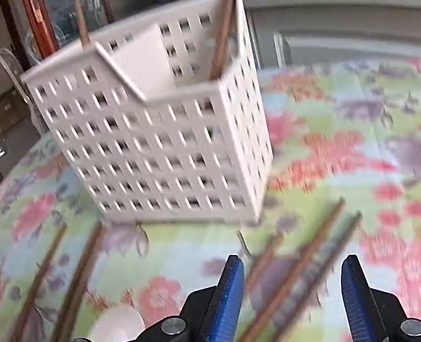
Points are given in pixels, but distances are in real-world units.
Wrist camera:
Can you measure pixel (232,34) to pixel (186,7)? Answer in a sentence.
A straight line from pixel (232,34) to pixel (186,7) would be 2.0 inches long.
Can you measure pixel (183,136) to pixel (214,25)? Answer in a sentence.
A straight line from pixel (183,136) to pixel (214,25) would be 3.5 inches long.
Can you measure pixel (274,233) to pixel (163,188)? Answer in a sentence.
A straight line from pixel (274,233) to pixel (163,188) would be 3.3 inches long.
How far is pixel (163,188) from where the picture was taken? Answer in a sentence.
From where the picture was taken, pixel (163,188) is about 9.2 inches away.
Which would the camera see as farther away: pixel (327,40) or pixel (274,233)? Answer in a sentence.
Depth comparison of pixel (327,40) and pixel (274,233): the farther is pixel (327,40).
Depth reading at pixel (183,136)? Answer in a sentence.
Along the camera's viewing axis, pixel (183,136) is 7.7 inches out.
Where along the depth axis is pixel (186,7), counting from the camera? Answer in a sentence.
Pixel (186,7) appears at a camera distance of 8.7 inches.
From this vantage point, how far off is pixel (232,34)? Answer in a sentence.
Relative to the camera, pixel (232,34) sits at a depth of 7.9 inches.
